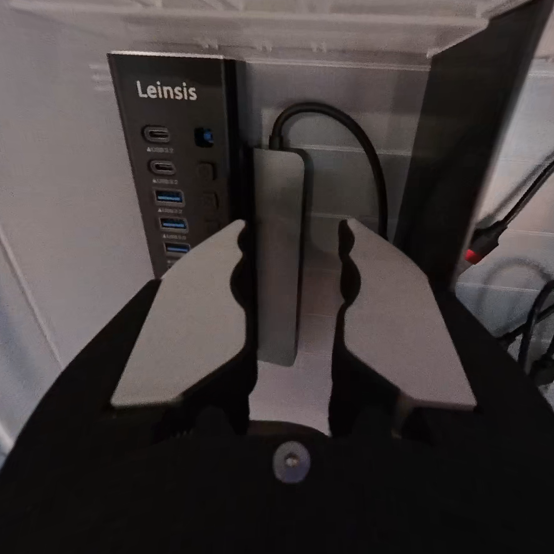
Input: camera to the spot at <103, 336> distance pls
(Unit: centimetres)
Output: Somewhere near 7.9 centimetres.
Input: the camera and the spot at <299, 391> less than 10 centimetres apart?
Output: nope
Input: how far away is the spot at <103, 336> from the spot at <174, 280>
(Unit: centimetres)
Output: About 2.3 centimetres, straight-line.
